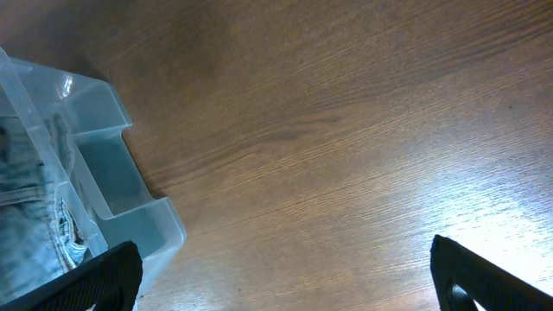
how about the spot at pixel <63, 176>, is it farther than 60cm from the camera
Answer yes or no. -> No
From where this photo was taken, how far away is the spot at pixel <259, 274>? Answer in centimetres. -> 36.1
If I'm looking through this camera, how far away is the spot at pixel <280, 47>? Answer in centimetres. -> 31.1
Based on this photo, what's the distance between the spot at pixel <350, 245> and the spot at pixel <354, 114>? Answer in centimetres. -> 15.4
Distance of the spot at pixel <280, 47> relative to the spot at pixel <259, 274>? Answer in centimetres. -> 27.9
How far from the camera would you say the spot at pixel <354, 114> is? Answer in centimetres. -> 30.6
